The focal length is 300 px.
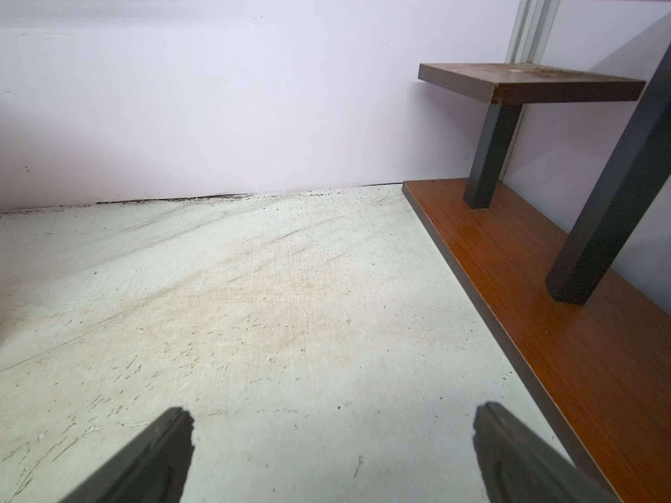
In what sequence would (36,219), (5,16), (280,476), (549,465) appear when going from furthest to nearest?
(36,219) > (5,16) > (280,476) > (549,465)

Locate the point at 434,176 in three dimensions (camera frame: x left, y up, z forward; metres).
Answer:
(-0.160, 0.114, 0.486)

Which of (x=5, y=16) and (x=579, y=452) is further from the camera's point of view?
(x=5, y=16)

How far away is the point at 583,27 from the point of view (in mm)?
328

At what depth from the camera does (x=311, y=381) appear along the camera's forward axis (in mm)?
226

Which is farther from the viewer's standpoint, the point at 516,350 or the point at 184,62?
the point at 184,62

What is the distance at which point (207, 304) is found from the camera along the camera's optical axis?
283 mm

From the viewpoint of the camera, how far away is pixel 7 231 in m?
0.372

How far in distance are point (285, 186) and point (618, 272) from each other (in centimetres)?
40.6

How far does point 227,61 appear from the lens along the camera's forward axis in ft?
1.176

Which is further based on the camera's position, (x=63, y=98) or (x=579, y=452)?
(x=63, y=98)

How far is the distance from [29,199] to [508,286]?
608 mm

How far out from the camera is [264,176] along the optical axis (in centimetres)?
44.2

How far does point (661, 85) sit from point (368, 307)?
0.779 ft

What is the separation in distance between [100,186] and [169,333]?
11.22 inches

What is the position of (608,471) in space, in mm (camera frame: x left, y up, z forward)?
(-152, -115, 171)

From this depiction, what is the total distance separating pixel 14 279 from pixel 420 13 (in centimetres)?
53.2

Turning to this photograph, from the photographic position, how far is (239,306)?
0.282 metres

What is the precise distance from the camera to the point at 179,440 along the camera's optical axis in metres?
0.089

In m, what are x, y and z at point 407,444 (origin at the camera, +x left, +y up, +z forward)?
(-0.046, -0.115, 0.194)

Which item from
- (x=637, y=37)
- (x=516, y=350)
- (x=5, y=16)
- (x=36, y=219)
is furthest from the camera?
(x=36, y=219)

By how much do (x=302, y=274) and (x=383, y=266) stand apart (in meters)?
0.088

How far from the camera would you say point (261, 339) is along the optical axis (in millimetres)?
254
